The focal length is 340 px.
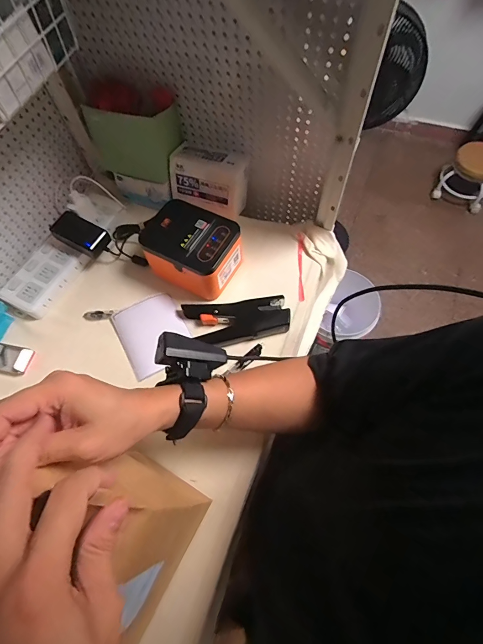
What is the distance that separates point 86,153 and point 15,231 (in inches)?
8.29

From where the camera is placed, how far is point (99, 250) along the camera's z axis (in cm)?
58.4

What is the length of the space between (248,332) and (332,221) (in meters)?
0.243

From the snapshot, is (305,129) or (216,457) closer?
(216,457)

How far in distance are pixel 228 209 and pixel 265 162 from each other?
0.106 metres

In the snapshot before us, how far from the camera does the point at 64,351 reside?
1.788 ft

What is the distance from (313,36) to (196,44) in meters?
0.168

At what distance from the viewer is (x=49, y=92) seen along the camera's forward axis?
55.5cm

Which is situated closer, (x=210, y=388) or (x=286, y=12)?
(x=210, y=388)

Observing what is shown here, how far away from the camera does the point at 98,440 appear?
10.07 inches

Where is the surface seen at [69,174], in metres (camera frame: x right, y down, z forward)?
(-0.331, -0.284, 0.644)

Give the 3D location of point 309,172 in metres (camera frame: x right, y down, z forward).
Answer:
(0.120, -0.264, 0.591)

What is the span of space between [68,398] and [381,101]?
1.346 meters

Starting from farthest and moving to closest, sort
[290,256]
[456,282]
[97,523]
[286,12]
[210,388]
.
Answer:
[456,282] > [290,256] > [286,12] > [210,388] > [97,523]

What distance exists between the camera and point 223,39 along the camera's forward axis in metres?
0.457

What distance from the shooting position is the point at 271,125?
54.2 cm

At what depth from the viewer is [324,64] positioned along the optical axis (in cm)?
44.0

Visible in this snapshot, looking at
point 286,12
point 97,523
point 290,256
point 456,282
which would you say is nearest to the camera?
point 97,523

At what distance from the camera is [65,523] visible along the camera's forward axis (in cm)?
17.2

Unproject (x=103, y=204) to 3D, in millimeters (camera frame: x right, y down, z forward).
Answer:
(-264, -226, 643)

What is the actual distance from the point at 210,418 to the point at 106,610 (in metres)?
0.174

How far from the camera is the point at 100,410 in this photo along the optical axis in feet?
0.860
